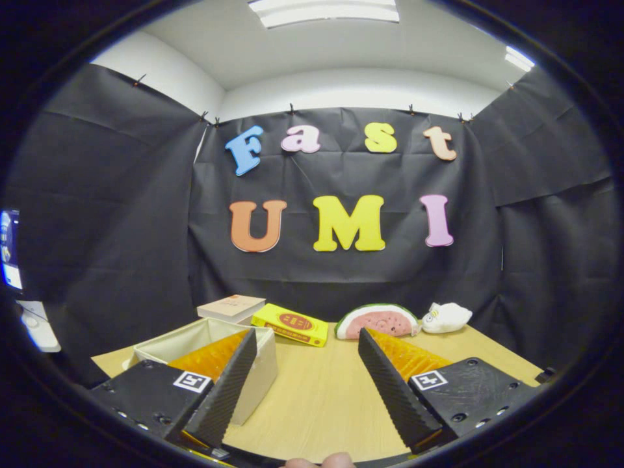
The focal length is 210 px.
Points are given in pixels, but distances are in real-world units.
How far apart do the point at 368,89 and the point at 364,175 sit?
935mm

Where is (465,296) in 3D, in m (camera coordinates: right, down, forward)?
(0.796, 0.367, 0.824)

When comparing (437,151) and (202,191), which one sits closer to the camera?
(437,151)

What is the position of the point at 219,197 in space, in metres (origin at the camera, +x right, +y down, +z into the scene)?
(-0.548, -0.246, 1.141)

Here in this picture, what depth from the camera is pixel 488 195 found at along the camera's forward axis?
2.816ft

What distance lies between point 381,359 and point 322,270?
3.000 feet

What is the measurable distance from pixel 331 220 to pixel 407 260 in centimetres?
44.1

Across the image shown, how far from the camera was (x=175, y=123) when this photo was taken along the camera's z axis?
983mm

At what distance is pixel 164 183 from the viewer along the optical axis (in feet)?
3.150

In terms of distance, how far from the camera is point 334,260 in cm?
100.1

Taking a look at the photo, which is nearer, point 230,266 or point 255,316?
point 255,316

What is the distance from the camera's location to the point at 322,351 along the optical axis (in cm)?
54.9

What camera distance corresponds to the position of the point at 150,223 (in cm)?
86.8

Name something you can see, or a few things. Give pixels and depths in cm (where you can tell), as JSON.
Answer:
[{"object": "tan book", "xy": [231, 307], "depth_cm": 68.5}, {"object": "small white plush", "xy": [446, 317], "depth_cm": 56.9}, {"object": "watermelon-slice plush", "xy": [377, 322], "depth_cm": 62.8}, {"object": "yellow packet", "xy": [291, 325], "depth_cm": 62.9}, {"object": "wooden table", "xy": [320, 396]}]

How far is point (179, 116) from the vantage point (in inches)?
39.33

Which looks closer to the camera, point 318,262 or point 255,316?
point 255,316

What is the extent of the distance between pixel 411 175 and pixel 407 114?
55.3 centimetres

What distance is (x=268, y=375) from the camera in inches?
13.72
